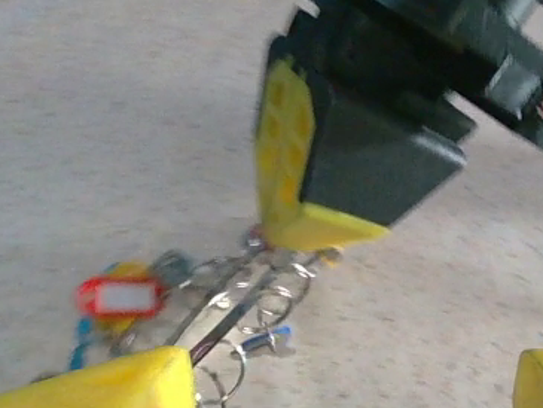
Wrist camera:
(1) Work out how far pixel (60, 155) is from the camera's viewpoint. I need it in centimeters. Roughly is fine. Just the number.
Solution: 42
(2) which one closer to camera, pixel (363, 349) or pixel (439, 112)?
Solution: pixel (439, 112)
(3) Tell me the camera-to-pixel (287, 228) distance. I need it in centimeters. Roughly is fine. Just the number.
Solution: 19
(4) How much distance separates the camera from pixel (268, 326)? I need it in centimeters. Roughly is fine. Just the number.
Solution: 34
